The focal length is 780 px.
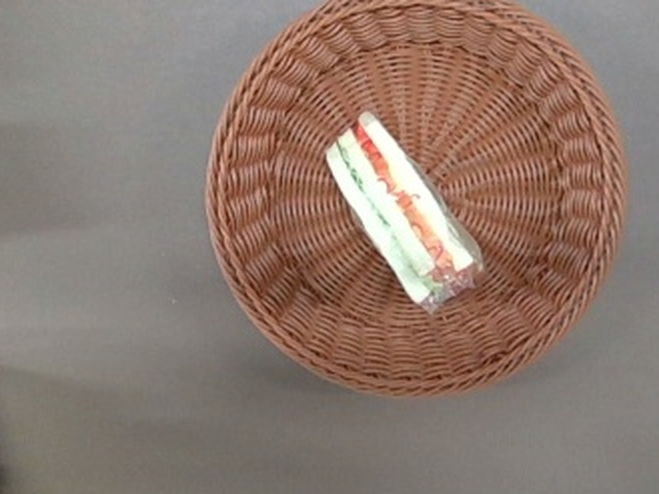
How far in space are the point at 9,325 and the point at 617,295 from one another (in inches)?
19.33

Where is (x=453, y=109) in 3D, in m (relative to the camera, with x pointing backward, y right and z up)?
(-0.567, 0.091, 0.101)

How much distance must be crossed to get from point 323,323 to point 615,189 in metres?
0.234

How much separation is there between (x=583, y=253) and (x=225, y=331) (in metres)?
0.285

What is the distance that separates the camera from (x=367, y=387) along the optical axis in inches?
22.54

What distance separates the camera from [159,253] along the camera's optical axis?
62.3cm

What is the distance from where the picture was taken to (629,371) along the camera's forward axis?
0.609m

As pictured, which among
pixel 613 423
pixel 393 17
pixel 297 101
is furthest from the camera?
pixel 613 423

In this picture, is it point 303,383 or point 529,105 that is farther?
point 303,383

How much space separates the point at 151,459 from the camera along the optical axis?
2.155 ft

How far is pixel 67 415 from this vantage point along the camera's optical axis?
655mm

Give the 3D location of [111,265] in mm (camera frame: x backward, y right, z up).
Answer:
(-628, -174, -15)

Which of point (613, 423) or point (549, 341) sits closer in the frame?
point (549, 341)

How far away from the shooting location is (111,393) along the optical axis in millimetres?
648

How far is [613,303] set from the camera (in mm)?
599

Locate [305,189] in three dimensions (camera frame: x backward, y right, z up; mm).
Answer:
(-591, -18, 44)

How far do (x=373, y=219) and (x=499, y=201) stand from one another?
118mm

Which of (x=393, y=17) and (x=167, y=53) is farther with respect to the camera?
(x=167, y=53)

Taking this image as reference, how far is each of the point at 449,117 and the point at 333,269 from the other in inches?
5.69

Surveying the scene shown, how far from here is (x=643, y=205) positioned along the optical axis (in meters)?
0.584

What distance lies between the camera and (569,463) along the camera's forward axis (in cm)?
62.7

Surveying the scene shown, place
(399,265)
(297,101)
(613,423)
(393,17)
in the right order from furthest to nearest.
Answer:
(613,423)
(297,101)
(393,17)
(399,265)

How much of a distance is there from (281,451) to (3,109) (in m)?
0.350
